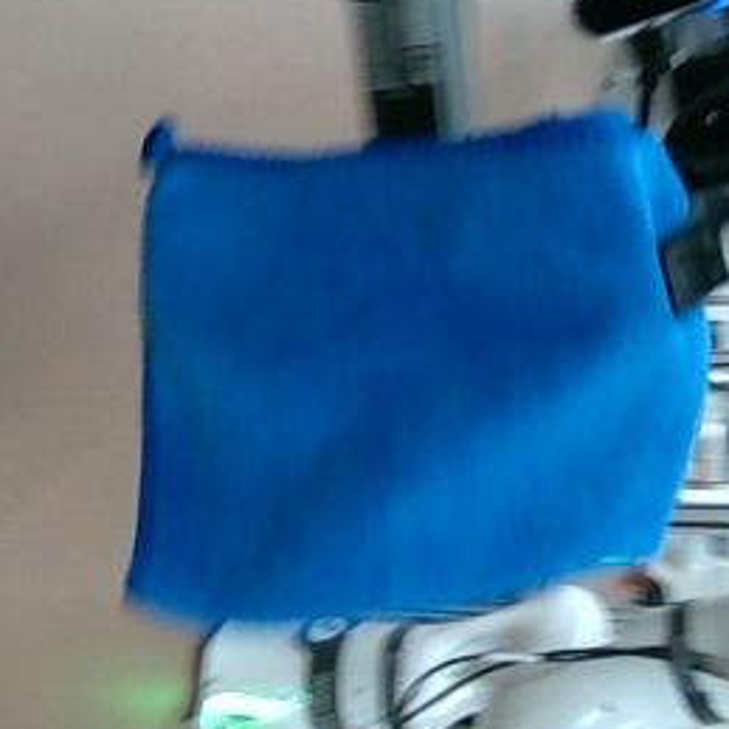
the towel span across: 18.3 centimeters
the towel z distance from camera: 35.1 centimeters
